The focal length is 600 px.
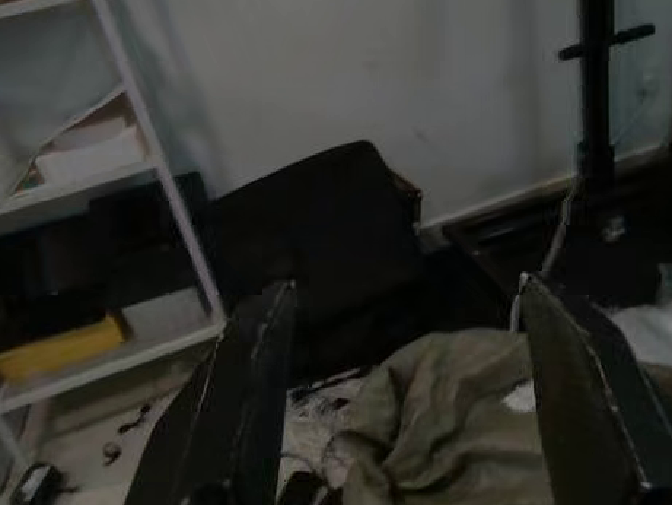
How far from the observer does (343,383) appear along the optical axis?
130.3 cm

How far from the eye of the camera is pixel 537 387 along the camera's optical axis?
0.349ft

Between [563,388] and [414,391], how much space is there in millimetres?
624

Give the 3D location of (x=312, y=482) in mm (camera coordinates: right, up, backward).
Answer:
(-40, -415, -1103)

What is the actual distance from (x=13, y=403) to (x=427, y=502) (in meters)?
1.01

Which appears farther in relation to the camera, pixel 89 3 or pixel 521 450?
pixel 89 3

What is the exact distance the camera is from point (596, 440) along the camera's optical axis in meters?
0.08

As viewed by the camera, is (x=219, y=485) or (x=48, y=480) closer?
(x=219, y=485)

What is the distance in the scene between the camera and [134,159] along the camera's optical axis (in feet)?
3.86

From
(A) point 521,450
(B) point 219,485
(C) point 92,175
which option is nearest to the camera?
(B) point 219,485

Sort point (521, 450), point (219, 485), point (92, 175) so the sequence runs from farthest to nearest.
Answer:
point (92, 175)
point (521, 450)
point (219, 485)

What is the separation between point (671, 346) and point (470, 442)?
0.54 meters

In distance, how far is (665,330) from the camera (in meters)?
1.04

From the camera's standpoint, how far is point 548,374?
0.324ft

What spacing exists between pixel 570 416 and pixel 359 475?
0.63m

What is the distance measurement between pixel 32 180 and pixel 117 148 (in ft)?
0.59

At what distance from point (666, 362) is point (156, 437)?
1.06m

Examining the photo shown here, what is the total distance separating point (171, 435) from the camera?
0.08 m

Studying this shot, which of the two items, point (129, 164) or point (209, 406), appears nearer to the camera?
point (209, 406)

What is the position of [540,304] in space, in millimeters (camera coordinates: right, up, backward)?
(37, -9, -106)

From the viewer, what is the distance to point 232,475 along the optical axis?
2.73 inches

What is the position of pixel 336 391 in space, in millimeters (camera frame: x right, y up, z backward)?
(2, -295, -1282)

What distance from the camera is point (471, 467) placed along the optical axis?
0.67 metres
